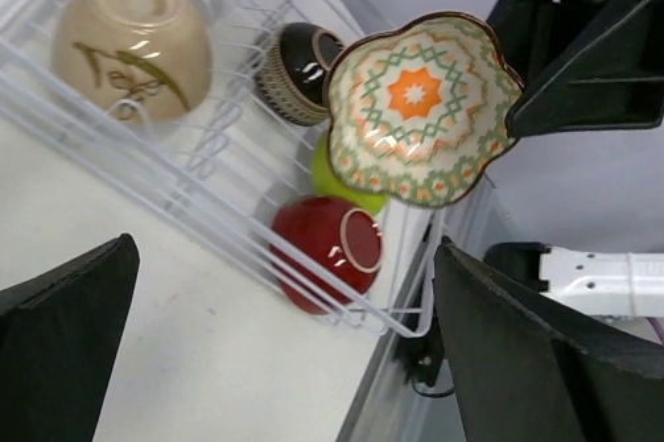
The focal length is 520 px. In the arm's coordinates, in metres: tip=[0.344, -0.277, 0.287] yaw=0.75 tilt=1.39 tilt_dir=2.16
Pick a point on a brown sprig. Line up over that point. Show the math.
Brown sprig: pixel (131, 44)
Spot straight below the gripper: (26, 351)
Error right in the image ≈ -0.006 m (as if seen from straight overhead; perspective puts the point's pixel right of the landing spot)
Error up in the image ≈ 0.181 m
Image right, in the arm's axes = (cos(yaw), sin(yaw)) = (cos(0.75), sin(0.75)) = (0.732, 0.682)
Image up, in the arm's axes = (-sin(yaw), cos(yaw)) = (-0.682, 0.732)
Move = error right × image right + error up × image up = -0.006 × (0.732, 0.682) + 0.181 × (-0.682, 0.732) = (-0.128, 0.128) m
Target = tip + move = (0.344, -0.277) + (-0.128, 0.128) = (0.216, -0.149) m
Distance to move = √((-0.128)² + 0.128²) = 0.181 m
Lined up before the move (within 0.02 m)? 0.181 ≥ 0.02, so no
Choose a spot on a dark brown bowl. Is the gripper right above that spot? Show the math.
Dark brown bowl: pixel (300, 70)
Spot straight below the gripper: (26, 351)
Error right in the image ≈ 0.167 m
Error up in the image ≈ 0.275 m
Image right, in the arm's axes = (cos(yaw), sin(yaw)) = (cos(0.75), sin(0.75)) = (0.732, 0.682)
Image up, in the arm's axes = (-sin(yaw), cos(yaw)) = (-0.682, 0.732)
Move = error right × image right + error up × image up = 0.167 × (0.732, 0.682) + 0.275 × (-0.682, 0.732) = (-0.065, 0.315) m
Target = tip + move = (0.344, -0.277) + (-0.065, 0.315) = (0.279, 0.038) m
Distance to move = √((-0.065)² + 0.315²) = 0.322 m
Lined up (within 0.02 m)? 0.322 ≥ 0.02, so no
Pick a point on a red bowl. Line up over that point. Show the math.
Red bowl: pixel (325, 248)
Spot straight below the gripper: (26, 351)
Error right in the image ≈ 0.198 m
Error up in the image ≈ 0.100 m
Image right, in the arm's axes = (cos(yaw), sin(yaw)) = (cos(0.75), sin(0.75)) = (0.732, 0.682)
Image up, in the arm's axes = (-sin(yaw), cos(yaw)) = (-0.682, 0.732)
Move = error right × image right + error up × image up = 0.198 × (0.732, 0.682) + 0.100 × (-0.682, 0.732) = (0.077, 0.208) m
Target = tip + move = (0.344, -0.277) + (0.077, 0.208) = (0.421, -0.069) m
Distance to move = √(0.077² + 0.208²) = 0.222 m
Lined up before the move (within 0.02 m)? 0.222 ≥ 0.02, so no
